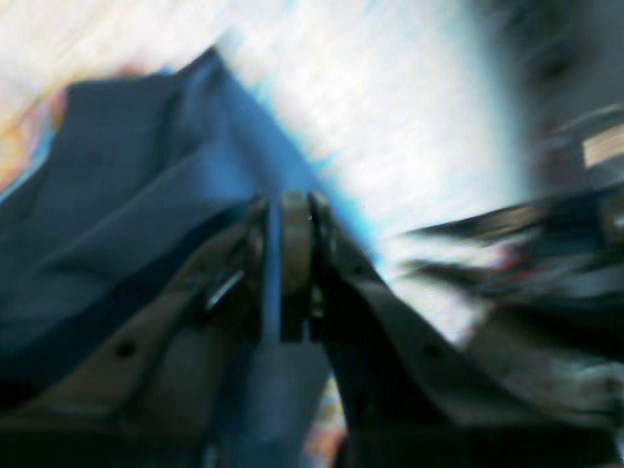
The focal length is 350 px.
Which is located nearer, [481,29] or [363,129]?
[363,129]

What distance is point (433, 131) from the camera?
0.454m

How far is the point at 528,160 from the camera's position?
2.623 ft

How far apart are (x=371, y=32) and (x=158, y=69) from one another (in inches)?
10.79

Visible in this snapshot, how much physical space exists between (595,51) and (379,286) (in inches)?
50.87

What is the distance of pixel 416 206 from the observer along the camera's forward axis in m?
0.382

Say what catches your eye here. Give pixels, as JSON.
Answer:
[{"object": "shirt", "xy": [125, 214]}]

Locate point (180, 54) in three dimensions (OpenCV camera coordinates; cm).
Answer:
(-7.5, -10.2, 19.6)

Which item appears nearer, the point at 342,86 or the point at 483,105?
the point at 342,86

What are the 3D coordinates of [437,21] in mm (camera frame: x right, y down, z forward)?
(180, -308, 528)

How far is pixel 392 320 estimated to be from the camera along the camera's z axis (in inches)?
2.72

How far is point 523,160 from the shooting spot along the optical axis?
76.3 cm

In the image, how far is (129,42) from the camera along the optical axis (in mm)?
171

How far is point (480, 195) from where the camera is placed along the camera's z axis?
53.7cm

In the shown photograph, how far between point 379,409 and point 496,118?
2.368 feet

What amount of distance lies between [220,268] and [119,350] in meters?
0.029

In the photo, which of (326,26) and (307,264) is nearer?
(307,264)

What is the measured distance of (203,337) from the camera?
0.248ft
